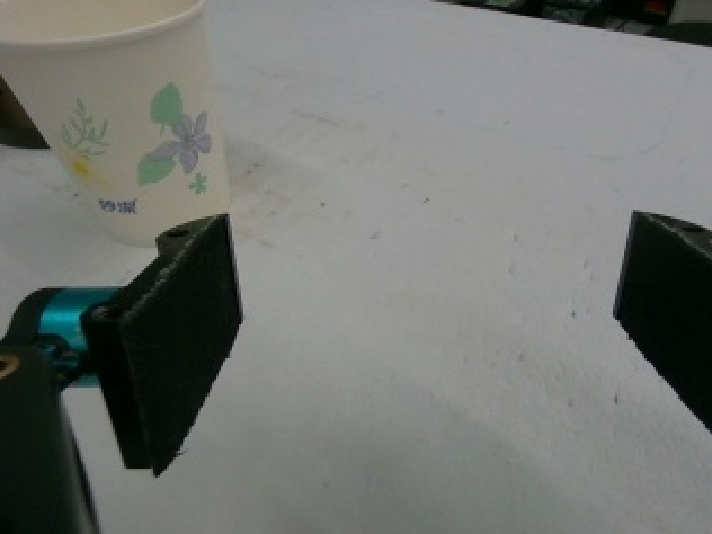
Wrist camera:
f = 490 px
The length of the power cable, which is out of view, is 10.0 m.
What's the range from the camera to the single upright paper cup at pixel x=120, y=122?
around 16.0 centimetres
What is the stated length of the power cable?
10.0 m
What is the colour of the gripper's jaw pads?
Black
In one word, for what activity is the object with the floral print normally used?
Drinking
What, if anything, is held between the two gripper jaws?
Nothing
